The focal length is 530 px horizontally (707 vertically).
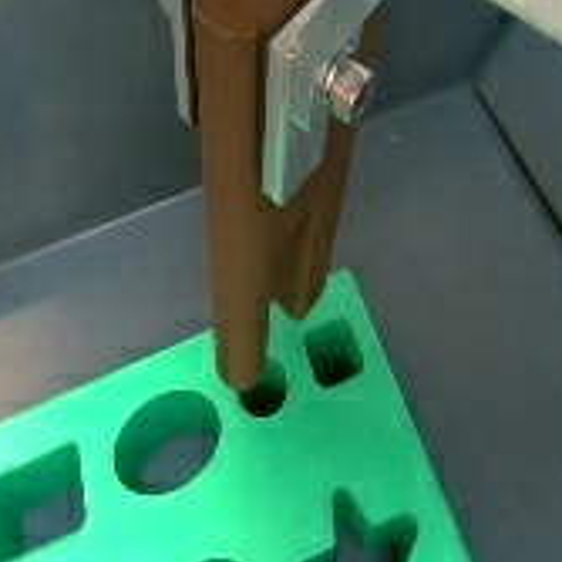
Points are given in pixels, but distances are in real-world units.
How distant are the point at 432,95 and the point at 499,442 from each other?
0.200 metres

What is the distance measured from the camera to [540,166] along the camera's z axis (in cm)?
37.0

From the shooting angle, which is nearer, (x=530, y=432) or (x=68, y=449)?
(x=68, y=449)

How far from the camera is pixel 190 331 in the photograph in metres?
0.338

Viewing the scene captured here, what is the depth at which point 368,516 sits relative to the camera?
0.816 feet

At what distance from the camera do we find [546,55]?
14.33 inches

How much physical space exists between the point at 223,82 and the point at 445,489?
240 mm

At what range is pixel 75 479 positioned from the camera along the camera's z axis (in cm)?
28.8

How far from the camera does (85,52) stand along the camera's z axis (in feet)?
1.002

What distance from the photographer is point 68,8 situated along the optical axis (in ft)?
0.947

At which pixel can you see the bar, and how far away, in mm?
(257, 180), 144 mm

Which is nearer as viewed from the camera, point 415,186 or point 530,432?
point 530,432

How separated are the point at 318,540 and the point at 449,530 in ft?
0.189

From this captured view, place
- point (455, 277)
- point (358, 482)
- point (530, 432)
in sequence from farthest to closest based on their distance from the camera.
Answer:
1. point (455, 277)
2. point (530, 432)
3. point (358, 482)

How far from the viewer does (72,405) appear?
10.60 inches

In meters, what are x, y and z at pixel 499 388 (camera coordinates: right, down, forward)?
(0.126, 0.046, 0.323)

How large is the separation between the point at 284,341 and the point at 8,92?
202 millimetres

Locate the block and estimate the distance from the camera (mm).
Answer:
(136,516), 248 mm

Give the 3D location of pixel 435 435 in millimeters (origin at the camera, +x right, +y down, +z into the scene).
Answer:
(86, 65, 312)
